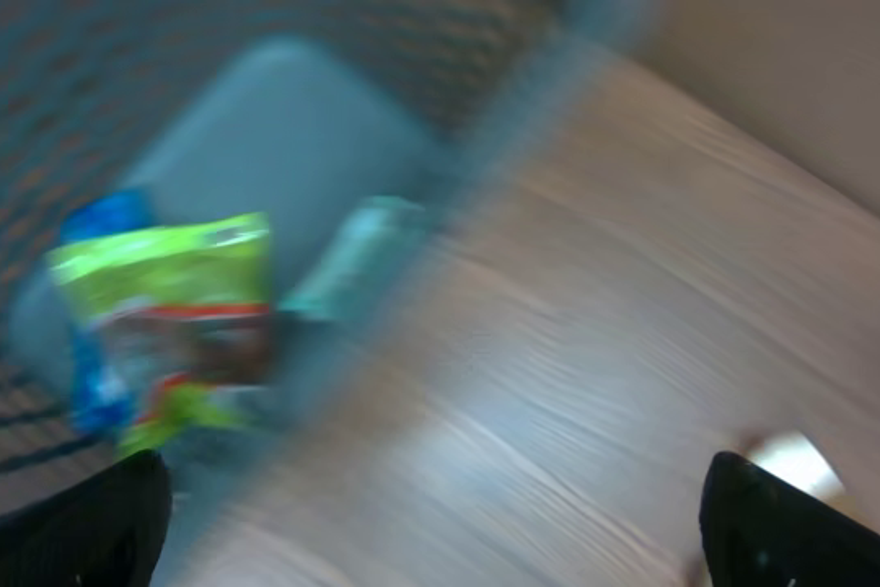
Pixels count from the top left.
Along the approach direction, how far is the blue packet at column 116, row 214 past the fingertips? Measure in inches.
Around 13.2 inches.
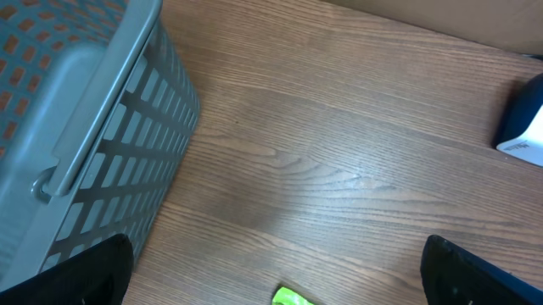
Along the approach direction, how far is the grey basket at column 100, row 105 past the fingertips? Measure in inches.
Around 3.0 inches.
